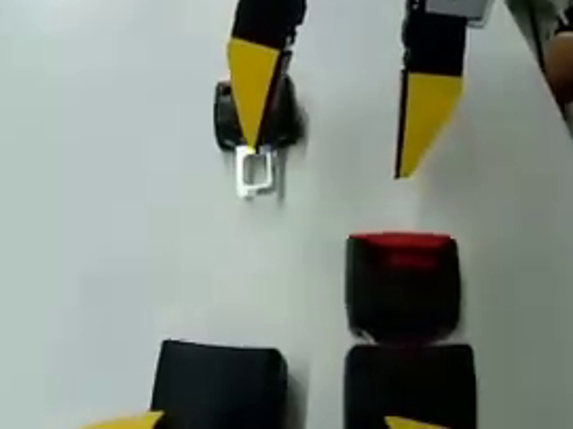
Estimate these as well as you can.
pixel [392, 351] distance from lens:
16.2cm
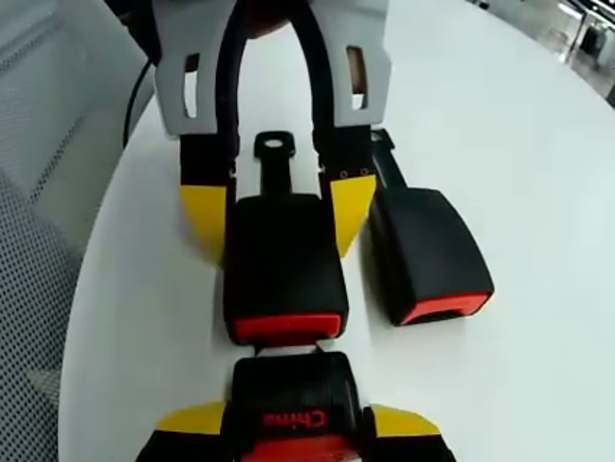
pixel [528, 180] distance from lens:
23.2cm
